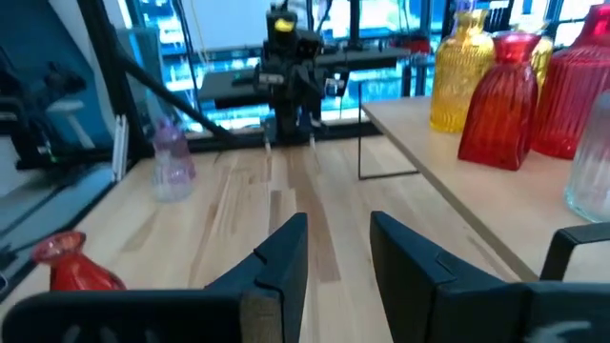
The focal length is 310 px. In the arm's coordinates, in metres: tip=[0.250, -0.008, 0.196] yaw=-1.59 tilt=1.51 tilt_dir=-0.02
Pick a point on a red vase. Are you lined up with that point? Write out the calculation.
Red vase: pixel (494, 144)
Where the gripper would land if lowered straight down: below the picture
Error right in the picture ≈ 0.147 m
Error up in the picture ≈ 0.163 m
Picture right, in the arm's axes = (cos(yaw), sin(yaw)) = (cos(-1.59), sin(-1.59)) = (-0.019, -1.000)
Picture up, in the arm's axes = (-sin(yaw), cos(yaw)) = (1.000, -0.019)
Move = error right × picture right + error up × picture up = 0.147 × (-0.019, -1.000) + 0.163 × (1.000, -0.019) = (0.160, -0.150) m
Target = tip + move = (0.250, -0.008) + (0.160, -0.150) = (0.410, -0.158) m
Distance to move = √(0.160² + (-0.150)²) = 0.219 m
Lined up (within 0.02 m)? 0.219 ≥ 0.02, so no
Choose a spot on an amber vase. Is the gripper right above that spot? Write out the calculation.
Amber vase: pixel (464, 53)
Where the gripper would land if lowered straight down: below the picture
Error right in the picture ≈ 0.157 m
Error up in the picture ≈ 0.262 m
Picture right, in the arm's axes = (cos(yaw), sin(yaw)) = (cos(-1.59), sin(-1.59)) = (-0.019, -1.000)
Picture up, in the arm's axes = (-sin(yaw), cos(yaw)) = (1.000, -0.019)
Move = error right × picture right + error up × picture up = 0.157 × (-0.019, -1.000) + 0.262 × (1.000, -0.019) = (0.259, -0.162) m
Target = tip + move = (0.250, -0.008) + (0.259, -0.162) = (0.509, -0.170) m
Distance to move = √(0.259² + (-0.162)²) = 0.305 m
Lined up (within 0.02 m)? 0.305 ≥ 0.02, so no
